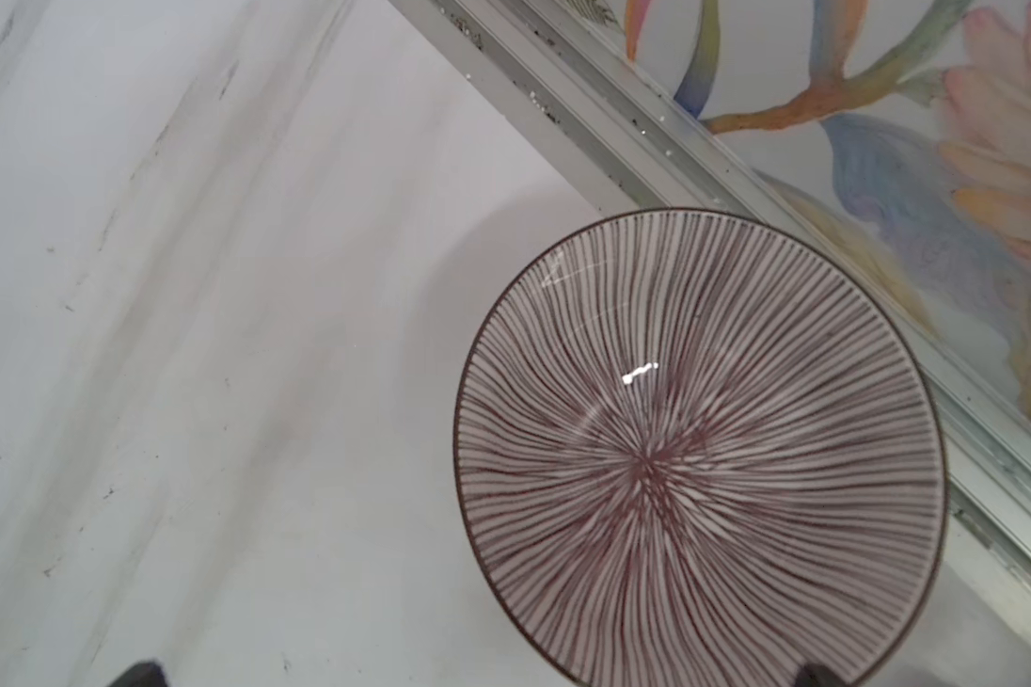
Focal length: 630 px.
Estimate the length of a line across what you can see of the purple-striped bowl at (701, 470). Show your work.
Actual size ~ 11.1 cm
Opposite edges: (484, 576), (913, 356)
Size in the image = sqrt((913 - 484)**2 + (576 - 356)**2) = 482 px
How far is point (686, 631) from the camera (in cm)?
16.0
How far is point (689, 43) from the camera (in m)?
0.26
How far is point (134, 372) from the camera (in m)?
0.23
